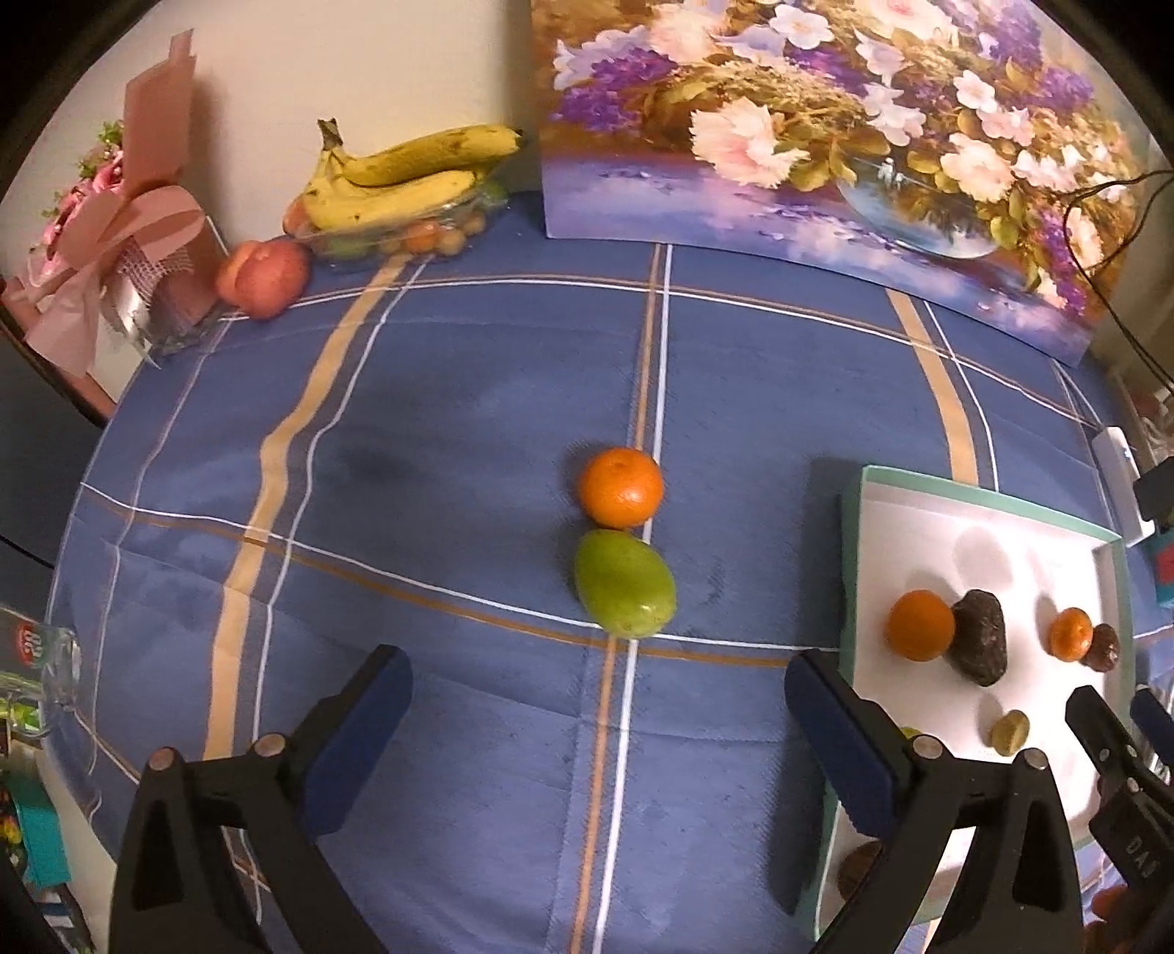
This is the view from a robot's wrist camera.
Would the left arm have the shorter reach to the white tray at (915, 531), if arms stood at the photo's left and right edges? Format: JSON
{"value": "no"}
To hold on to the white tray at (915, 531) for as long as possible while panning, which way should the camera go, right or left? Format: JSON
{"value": "right"}
